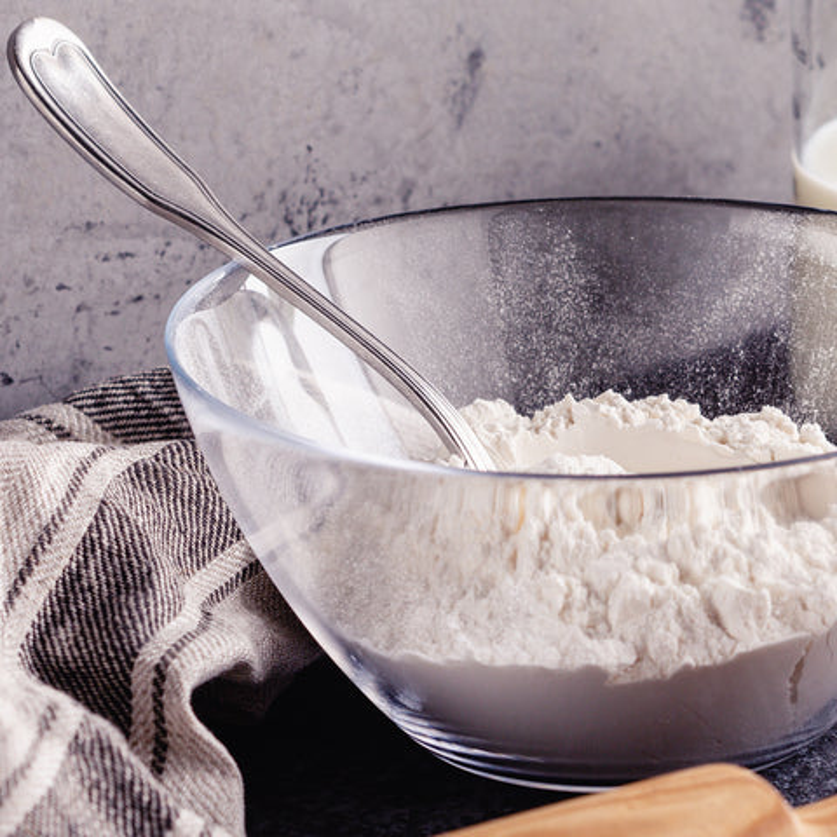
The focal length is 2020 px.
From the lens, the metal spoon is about 424 millimetres away.
